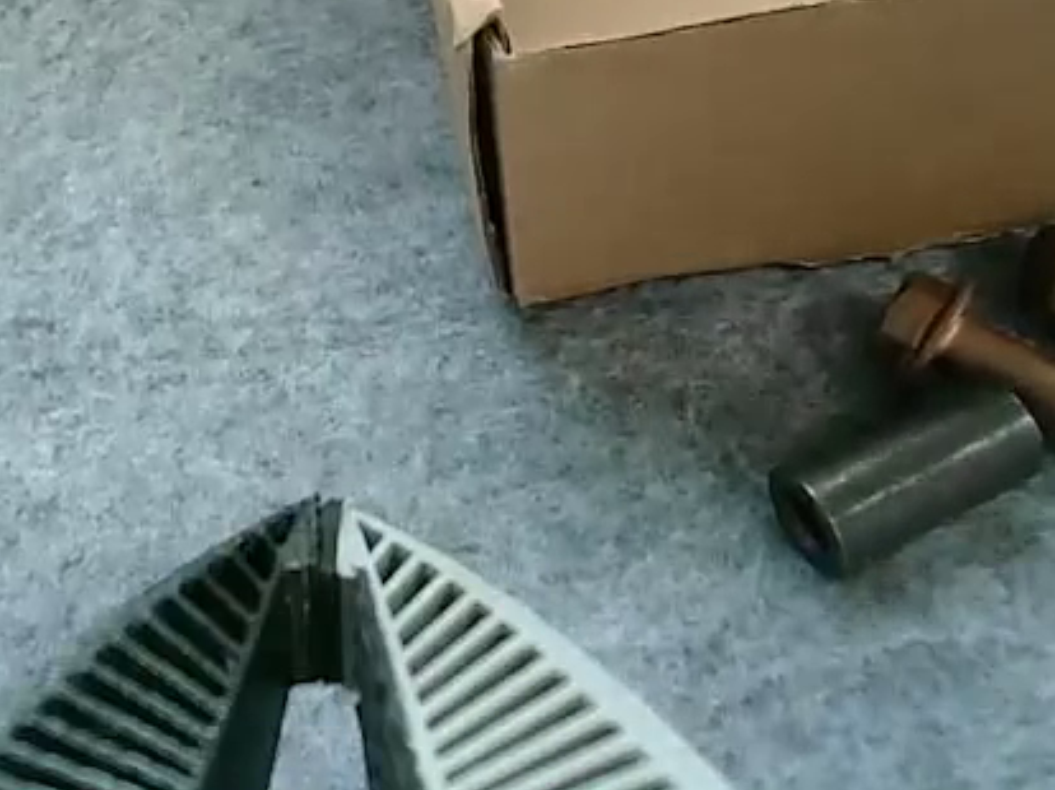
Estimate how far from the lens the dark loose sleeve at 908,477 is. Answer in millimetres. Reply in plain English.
The estimated depth of the dark loose sleeve at 908,477 from the camera is 159 millimetres.
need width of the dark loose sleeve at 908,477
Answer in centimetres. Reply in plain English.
The dark loose sleeve at 908,477 is approximately 1.7 centimetres in width.
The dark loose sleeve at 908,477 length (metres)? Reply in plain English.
The actual length of the dark loose sleeve at 908,477 is close to 0.036 metres.
